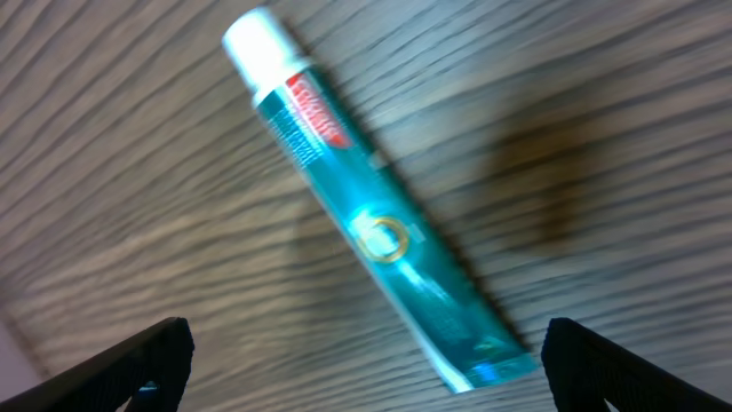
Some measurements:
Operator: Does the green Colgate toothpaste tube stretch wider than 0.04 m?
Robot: no
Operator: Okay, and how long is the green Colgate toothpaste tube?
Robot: The overall length of the green Colgate toothpaste tube works out to 0.145 m.
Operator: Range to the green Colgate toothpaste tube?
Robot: Seen from the camera, the green Colgate toothpaste tube lies at a depth of 0.126 m.
